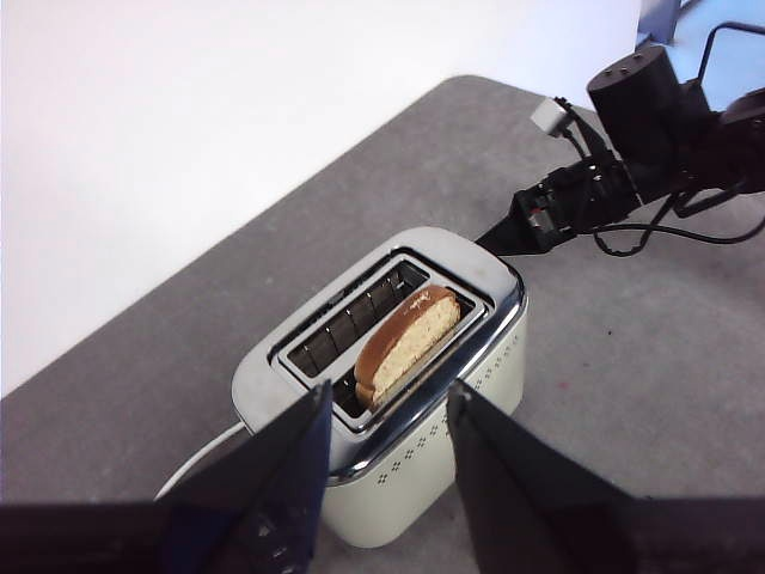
Operator: which way from the bread near [428, 311] is the gripper in the image, left or right? Format: JSON
Robot: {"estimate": "left"}
Operator: Which 3D move takes the bread near [428, 311] to the toaster near [391, 457], stated as camera left/right, up/down and forward/back distances? Give it in centimetres. Use signs: + is right and up and forward. Format: JSON
Robot: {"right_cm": -2.9, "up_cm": -10.5, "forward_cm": -2.8}
